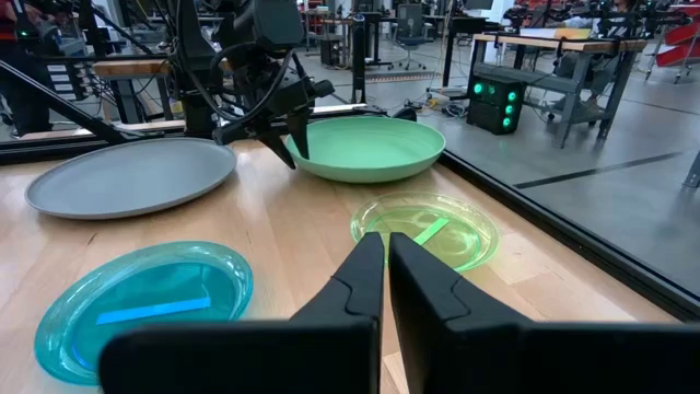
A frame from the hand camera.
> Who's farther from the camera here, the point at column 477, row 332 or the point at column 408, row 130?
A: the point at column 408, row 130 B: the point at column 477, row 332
A
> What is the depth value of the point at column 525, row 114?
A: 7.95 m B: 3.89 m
B
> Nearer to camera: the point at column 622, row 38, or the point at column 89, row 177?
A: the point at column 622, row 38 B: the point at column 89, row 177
B
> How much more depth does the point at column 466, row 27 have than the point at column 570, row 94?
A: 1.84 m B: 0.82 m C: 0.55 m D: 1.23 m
C
